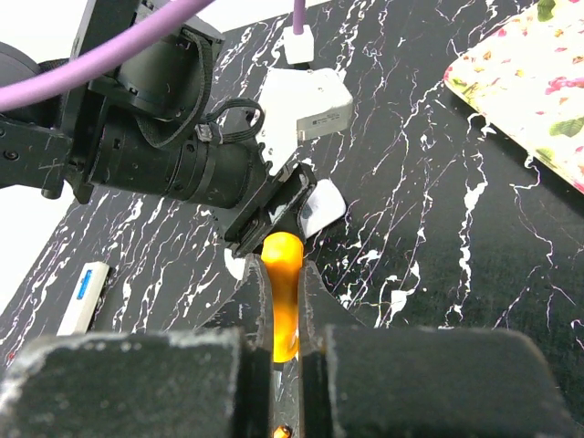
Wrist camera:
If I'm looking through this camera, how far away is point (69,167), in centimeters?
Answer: 20.8
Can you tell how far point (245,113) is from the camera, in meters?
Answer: 0.282
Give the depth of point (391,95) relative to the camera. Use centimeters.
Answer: 40.5
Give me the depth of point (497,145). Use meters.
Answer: 0.313
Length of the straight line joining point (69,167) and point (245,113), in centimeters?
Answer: 13.1
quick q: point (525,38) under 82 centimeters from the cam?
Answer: yes
